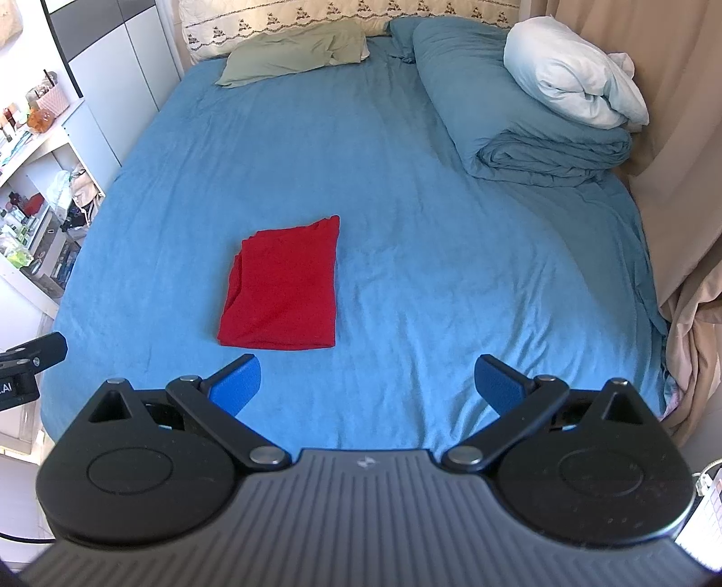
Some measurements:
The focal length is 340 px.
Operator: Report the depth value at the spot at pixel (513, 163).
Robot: Approximately 0.769 meters
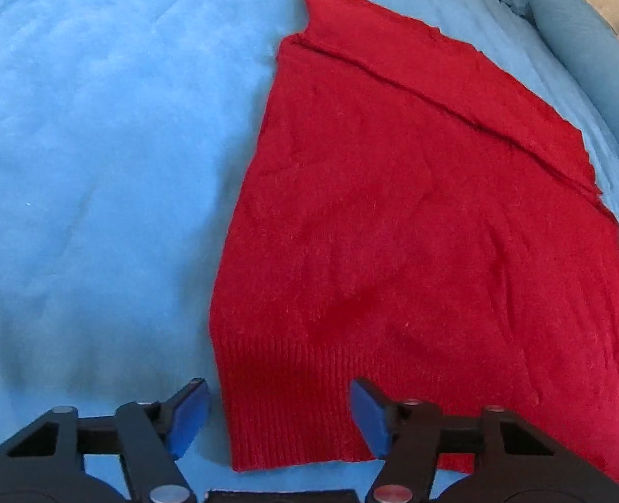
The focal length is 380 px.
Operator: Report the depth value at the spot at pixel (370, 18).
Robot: Approximately 0.388 meters
